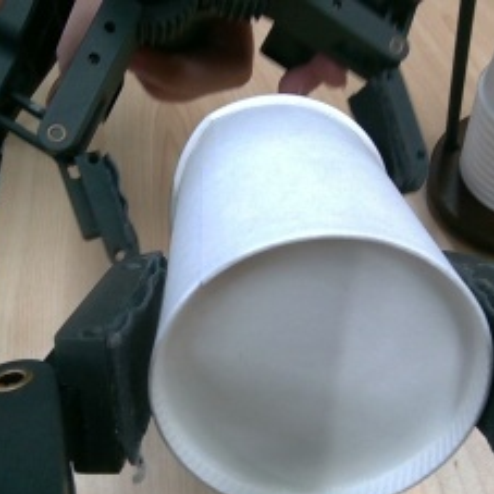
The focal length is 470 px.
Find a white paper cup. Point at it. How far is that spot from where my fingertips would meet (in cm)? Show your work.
Where the fingertips would meet: at (299, 288), depth ≈ 11.2 cm
White paper cup: at (323, 360), depth ≈ 7.1 cm
Forward = object depth − fingertip depth = 7.1 − 11.2 = -4.1 cm
Right of the fingertips ≈ 0.0 cm
Down from the fingertips ≈ 0.8 cm
Distance = √(forward² + right² + down²) = √((-4.1)² + 0.0² + 0.8²) = 4.2 cm
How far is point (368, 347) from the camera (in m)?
0.07
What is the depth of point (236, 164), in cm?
8.9
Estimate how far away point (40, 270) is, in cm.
28.0
